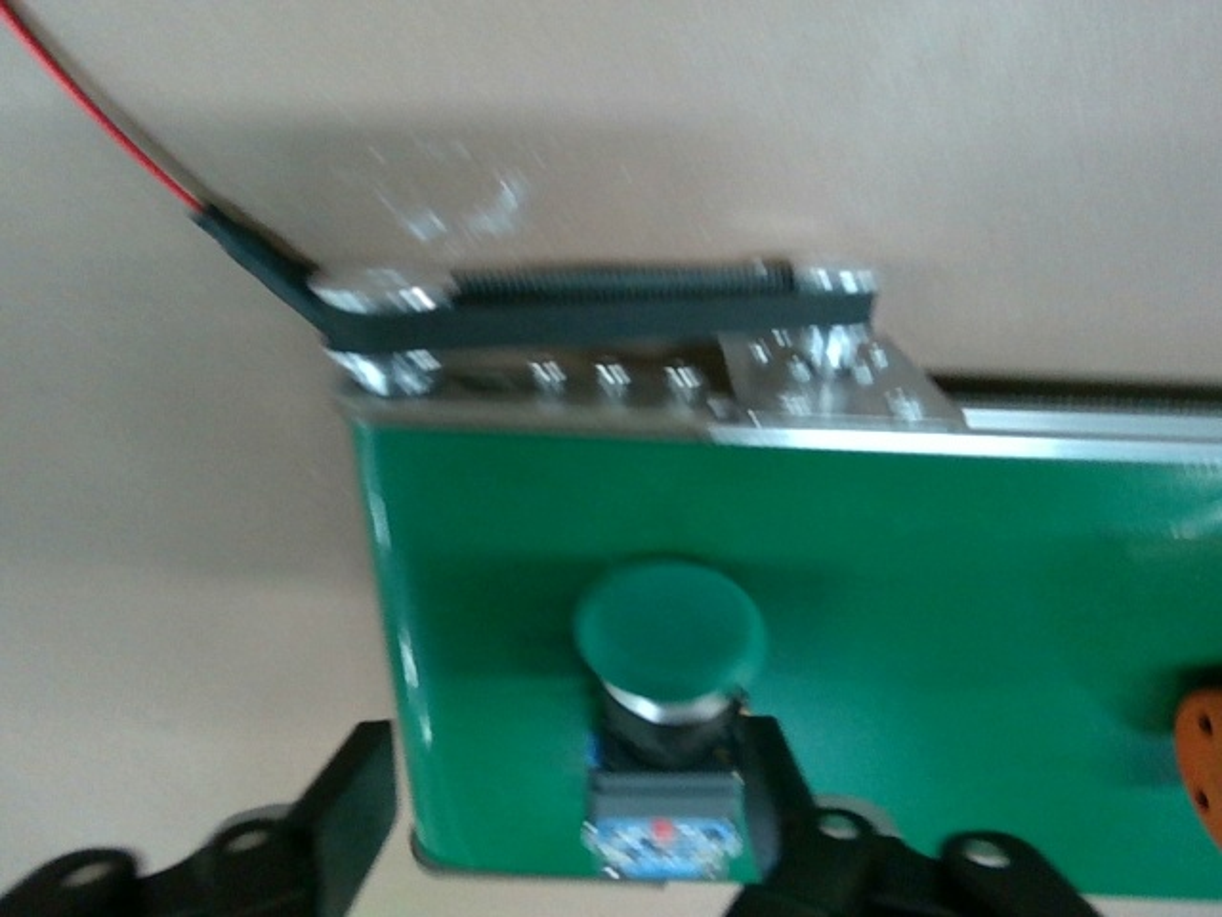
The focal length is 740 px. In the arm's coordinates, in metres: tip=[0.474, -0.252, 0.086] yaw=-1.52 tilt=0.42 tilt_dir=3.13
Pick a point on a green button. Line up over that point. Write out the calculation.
Green button: pixel (671, 667)
Spot straight below the gripper: (577, 668)
Gap right in the image ≈ 0.022 m
Gap up in the image ≈ 0.016 m
Image right, in the arm's axes = (cos(yaw), sin(yaw)) = (cos(-1.52), sin(-1.52)) = (0.051, -0.999)
Image up, in the arm's axes = (-sin(yaw), cos(yaw)) = (0.999, 0.051)
Move = gap right × image right + gap up × image up = 0.022 × (0.051, -0.999) + 0.016 × (0.999, 0.051) = (0.017, -0.021) m
Target = tip + move = (0.474, -0.252) + (0.017, -0.021) = (0.491, -0.273) m
Length of the move = √(0.017² + (-0.021)²) = 0.027 m
Lined up before the move (within 0.02 m)? 0.027 ≥ 0.02, so no
